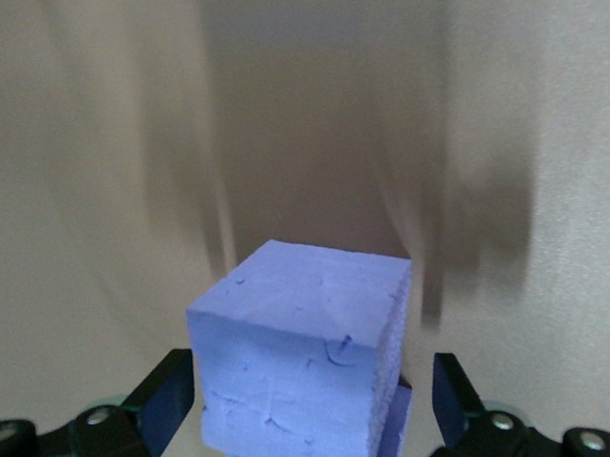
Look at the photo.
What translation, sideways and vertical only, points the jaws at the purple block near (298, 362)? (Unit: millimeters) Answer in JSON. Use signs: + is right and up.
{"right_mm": -2, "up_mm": 24}
